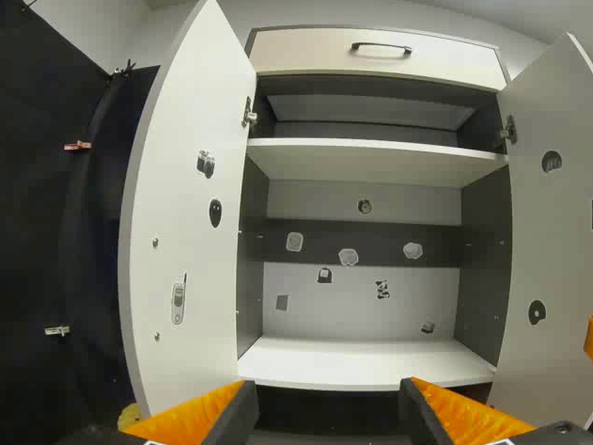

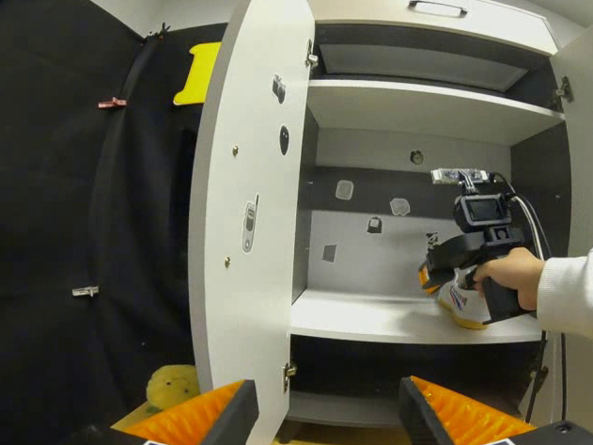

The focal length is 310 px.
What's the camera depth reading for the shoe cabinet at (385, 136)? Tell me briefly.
69.5 centimeters, roughly.
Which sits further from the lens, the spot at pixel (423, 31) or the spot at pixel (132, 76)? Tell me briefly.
The spot at pixel (132, 76) is deeper.
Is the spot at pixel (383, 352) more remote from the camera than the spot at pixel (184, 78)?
No.
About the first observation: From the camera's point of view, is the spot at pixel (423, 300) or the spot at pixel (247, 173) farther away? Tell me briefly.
Farther: the spot at pixel (423, 300)
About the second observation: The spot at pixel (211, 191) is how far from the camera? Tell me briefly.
About 21.6 centimeters from the camera.
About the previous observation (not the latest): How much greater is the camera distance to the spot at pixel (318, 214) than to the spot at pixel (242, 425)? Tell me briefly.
63.1 centimeters more distance.
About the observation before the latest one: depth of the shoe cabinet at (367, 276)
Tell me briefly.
Roughly 70.9 centimeters from the viewpoint.
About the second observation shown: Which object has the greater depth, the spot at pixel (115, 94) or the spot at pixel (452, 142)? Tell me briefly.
The spot at pixel (115, 94) lies farther out.
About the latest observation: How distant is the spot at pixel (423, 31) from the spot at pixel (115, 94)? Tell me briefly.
Best guess: 101.5 centimeters.
